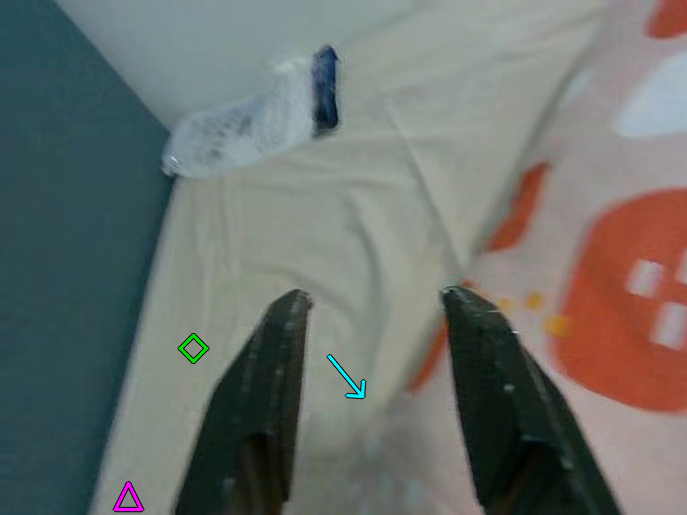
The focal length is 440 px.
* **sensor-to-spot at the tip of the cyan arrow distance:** 14.7 in
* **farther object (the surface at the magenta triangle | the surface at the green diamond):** the surface at the green diamond
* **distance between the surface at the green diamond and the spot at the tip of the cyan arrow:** 9.3 in
